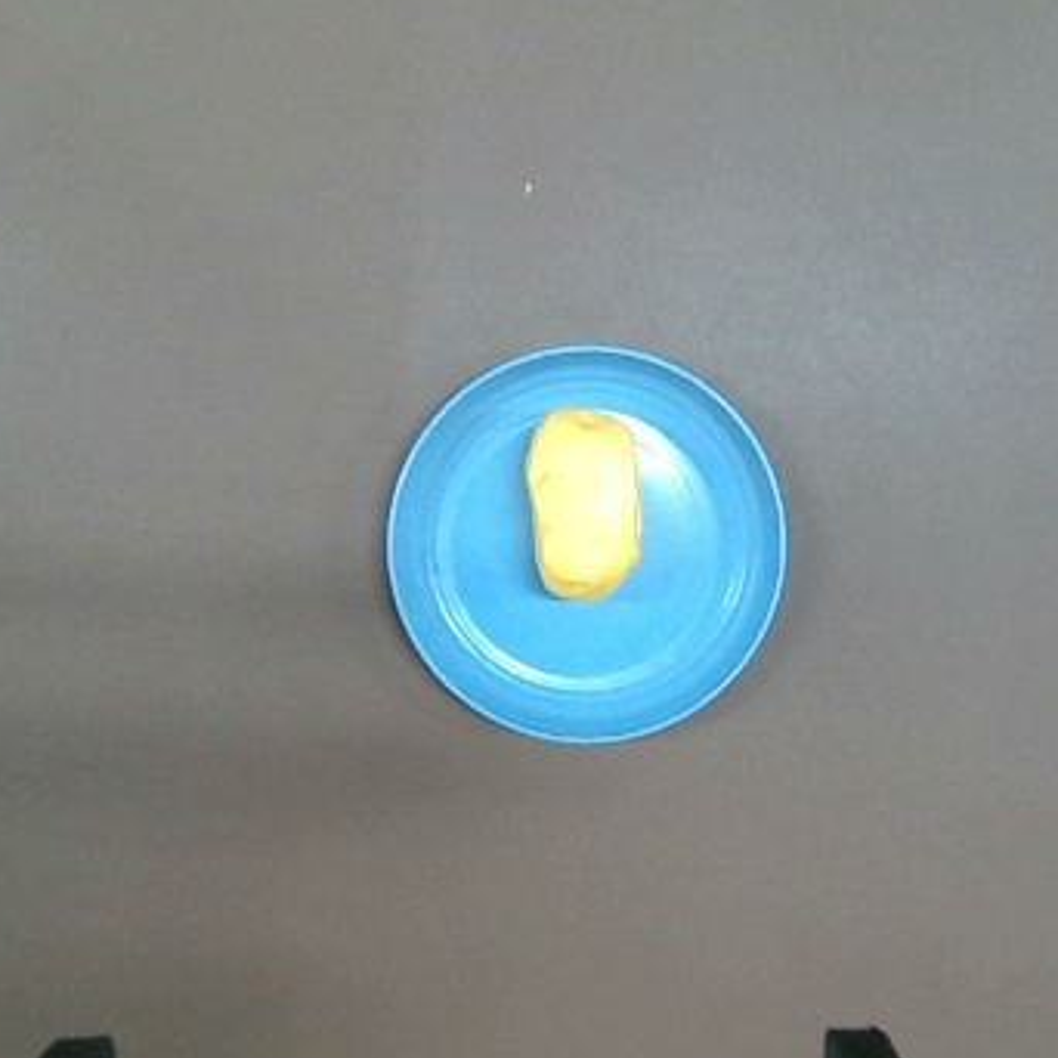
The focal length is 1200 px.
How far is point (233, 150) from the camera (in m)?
0.587
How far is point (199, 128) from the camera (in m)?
0.585
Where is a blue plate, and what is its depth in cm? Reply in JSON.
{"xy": [623, 666], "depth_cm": 61.1}
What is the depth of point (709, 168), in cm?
58.3
